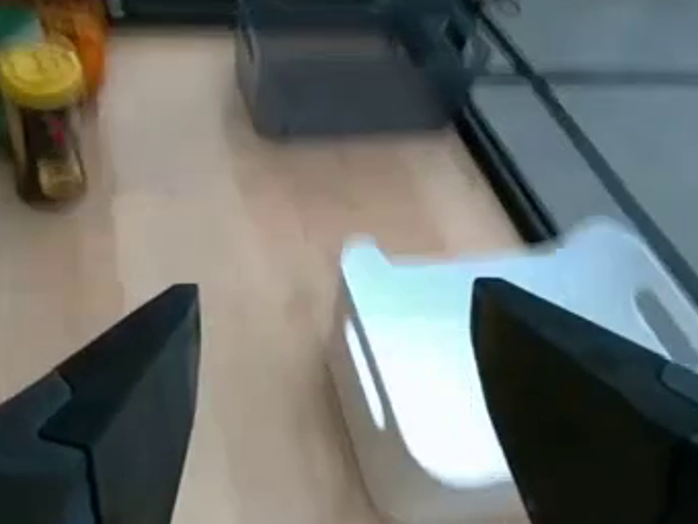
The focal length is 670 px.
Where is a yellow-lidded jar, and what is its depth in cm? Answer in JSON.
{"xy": [40, 68], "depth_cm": 39.7}
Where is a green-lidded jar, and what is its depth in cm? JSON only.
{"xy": [3, 25], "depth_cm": 42.1}
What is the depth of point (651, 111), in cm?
225.8
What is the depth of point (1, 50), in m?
0.41
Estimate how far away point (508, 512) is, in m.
0.35
